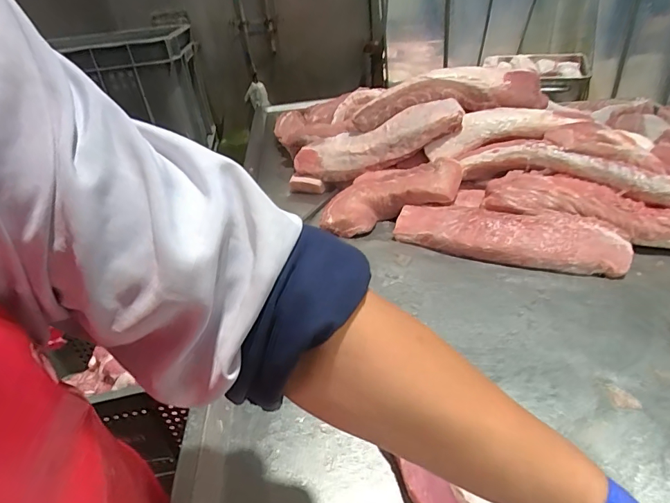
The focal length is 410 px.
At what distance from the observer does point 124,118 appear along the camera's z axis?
0.221 meters

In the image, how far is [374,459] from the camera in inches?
19.23

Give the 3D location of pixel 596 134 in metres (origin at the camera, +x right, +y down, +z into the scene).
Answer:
(0.538, -0.241, 0.854)

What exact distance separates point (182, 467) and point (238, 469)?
0.064 meters

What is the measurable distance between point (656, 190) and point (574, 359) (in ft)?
1.465

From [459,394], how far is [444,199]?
0.708m

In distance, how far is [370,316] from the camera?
254 millimetres

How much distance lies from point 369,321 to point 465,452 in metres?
0.095

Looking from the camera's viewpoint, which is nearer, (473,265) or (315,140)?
(473,265)

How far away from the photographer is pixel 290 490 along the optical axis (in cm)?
46.4

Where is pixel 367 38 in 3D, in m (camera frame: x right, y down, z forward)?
(0.197, -1.300, 2.533)

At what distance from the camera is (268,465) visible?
1.607ft

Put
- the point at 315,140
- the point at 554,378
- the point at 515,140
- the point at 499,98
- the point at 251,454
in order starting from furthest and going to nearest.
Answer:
the point at 315,140
the point at 499,98
the point at 515,140
the point at 554,378
the point at 251,454

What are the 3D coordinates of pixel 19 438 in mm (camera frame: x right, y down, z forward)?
(-153, 90, 201)

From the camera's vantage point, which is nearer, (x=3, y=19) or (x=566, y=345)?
(x=3, y=19)

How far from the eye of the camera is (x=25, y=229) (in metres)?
0.196

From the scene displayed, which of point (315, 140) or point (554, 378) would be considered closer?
point (554, 378)

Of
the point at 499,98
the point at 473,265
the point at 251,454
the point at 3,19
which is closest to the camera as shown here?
the point at 3,19

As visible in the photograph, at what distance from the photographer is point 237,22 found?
223.2 centimetres

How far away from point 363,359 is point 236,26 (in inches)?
95.63

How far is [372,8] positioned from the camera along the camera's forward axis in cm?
224.3

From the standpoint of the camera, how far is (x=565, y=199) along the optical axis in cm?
80.8

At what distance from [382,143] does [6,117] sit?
925mm
